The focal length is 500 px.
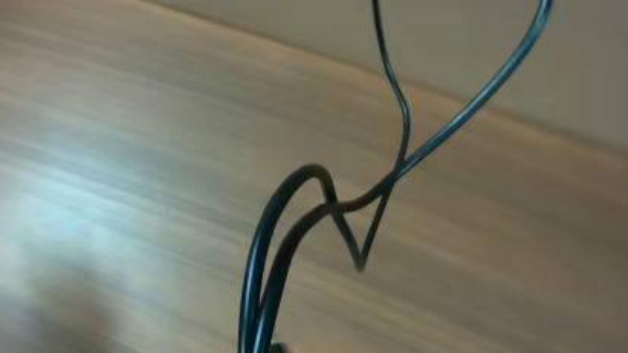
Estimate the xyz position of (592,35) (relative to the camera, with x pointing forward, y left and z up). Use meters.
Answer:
(0.440, -0.224, 0.114)

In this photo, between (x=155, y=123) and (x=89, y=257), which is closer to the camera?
(x=89, y=257)

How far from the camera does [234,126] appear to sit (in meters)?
0.536

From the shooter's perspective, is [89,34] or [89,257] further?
[89,34]

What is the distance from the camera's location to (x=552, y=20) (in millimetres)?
440

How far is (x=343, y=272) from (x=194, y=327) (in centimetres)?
14.7

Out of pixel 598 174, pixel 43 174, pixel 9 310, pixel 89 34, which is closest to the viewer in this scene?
pixel 9 310

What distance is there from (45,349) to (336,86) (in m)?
0.401

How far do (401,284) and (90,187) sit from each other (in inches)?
12.89

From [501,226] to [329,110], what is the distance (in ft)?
0.686

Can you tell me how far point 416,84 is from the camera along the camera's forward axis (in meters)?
0.569

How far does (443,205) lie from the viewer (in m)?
0.507

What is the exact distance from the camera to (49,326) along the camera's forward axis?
43.1 centimetres

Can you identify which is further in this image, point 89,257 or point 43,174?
point 43,174

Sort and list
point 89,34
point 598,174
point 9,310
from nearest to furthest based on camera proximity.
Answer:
point 9,310
point 598,174
point 89,34

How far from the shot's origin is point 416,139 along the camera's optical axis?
53.9 cm

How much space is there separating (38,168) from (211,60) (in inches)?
8.98

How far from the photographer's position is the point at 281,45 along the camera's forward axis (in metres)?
0.587

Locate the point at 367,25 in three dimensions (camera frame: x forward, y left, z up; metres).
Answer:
(0.521, -0.052, 0.153)

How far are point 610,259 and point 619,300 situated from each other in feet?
0.127

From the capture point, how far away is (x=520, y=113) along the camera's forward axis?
554 mm

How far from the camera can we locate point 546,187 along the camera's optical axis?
1.714 ft

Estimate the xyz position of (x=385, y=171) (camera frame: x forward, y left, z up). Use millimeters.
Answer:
(521, -71, 4)
